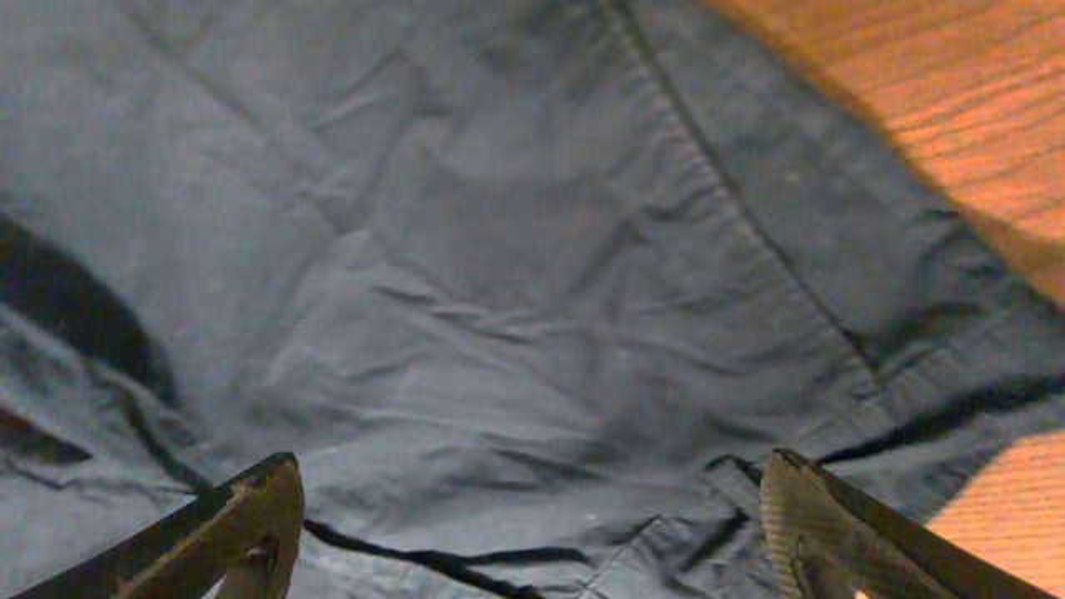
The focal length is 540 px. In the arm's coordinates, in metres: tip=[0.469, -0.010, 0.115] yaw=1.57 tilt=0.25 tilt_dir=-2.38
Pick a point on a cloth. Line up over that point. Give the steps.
Cloth: at (501, 257)
Where the gripper would land: (584, 310)
Offset right in the image ≈ -0.033 m
Offset up in the image ≈ 0.020 m
Image right, in the arm's axes = (cos(yaw), sin(yaw)) = (cos(1.57), sin(1.57)) = (0.001, 1.000)
Image up, in the arm's axes = (-sin(yaw), cos(yaw)) = (-1.000, 0.001)
Move = offset right · image right + offset up · image up = -0.033 · (0.001, 1.000) + 0.020 · (-1.000, 0.001) = (-0.020, -0.033) m
Goal = tip + move = (0.469, -0.010) + (-0.020, -0.033) = (0.449, -0.043) m
Length of the move = √((-0.020)² + (-0.033)²) = 0.039 m
Lined up already (within 0.02 m)? 0.039 ≥ 0.02, so no
